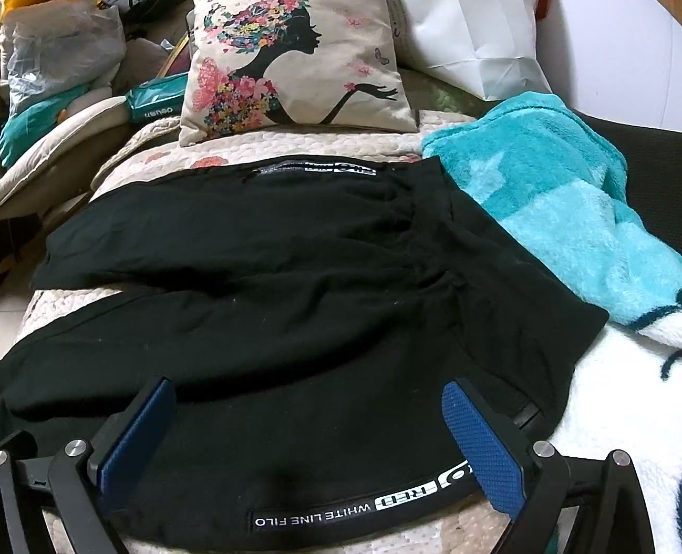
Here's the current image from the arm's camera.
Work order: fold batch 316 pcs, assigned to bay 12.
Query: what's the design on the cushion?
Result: It shows a dark silhouette of a woman in profile with colorful flowers for hair and clothing.
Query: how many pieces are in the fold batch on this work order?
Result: The fold batch is 316 pcs.
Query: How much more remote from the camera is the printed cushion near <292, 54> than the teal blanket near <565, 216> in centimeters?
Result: 20.7 cm
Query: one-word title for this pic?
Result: Laundry
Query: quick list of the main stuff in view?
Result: A black garment, a printed cushion, a turquoise and white blanket, a quilted bed cover, some bags and two gripper fingers.
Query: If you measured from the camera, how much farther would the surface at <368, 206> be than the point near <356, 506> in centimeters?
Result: 16.8 cm
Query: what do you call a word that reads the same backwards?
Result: a palindrome
